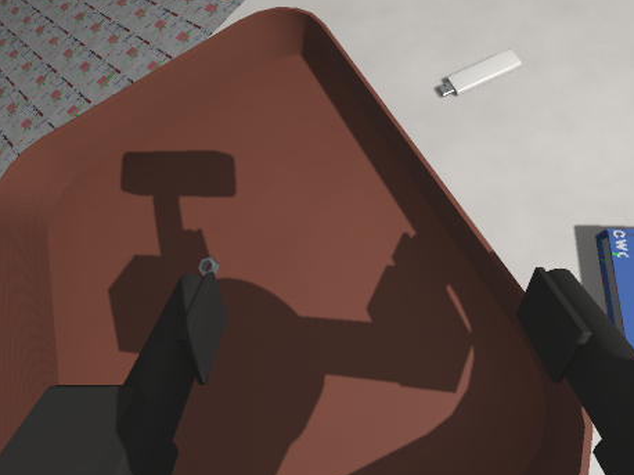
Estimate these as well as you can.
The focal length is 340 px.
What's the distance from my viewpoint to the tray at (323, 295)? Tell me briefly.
Depth: 18.1cm.

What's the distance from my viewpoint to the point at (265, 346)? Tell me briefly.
Depth: 18.2cm.

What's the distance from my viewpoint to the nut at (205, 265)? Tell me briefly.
Depth: 20.5cm.

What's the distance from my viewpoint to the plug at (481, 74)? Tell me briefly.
Depth: 19.0cm.

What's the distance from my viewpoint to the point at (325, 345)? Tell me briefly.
Depth: 17.3cm.

